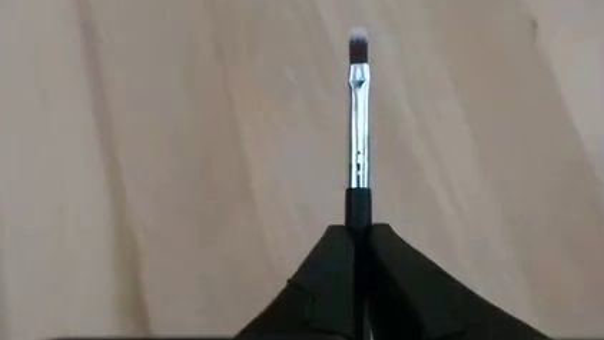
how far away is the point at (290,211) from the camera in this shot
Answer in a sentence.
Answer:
I'd say 181 millimeters.
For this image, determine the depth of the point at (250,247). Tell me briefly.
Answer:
Looks like 177 millimeters.
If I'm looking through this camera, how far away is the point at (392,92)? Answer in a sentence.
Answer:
The camera is 196 millimeters from the point at (392,92).
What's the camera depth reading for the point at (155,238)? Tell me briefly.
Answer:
Maybe 175 millimeters.
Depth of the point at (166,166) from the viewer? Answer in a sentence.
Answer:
It's 182 millimeters away.
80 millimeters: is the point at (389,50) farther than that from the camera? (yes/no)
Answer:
yes
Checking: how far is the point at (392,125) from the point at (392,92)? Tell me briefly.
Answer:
About 15 millimeters apart.
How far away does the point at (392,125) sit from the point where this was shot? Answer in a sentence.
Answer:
It's 193 millimeters away.
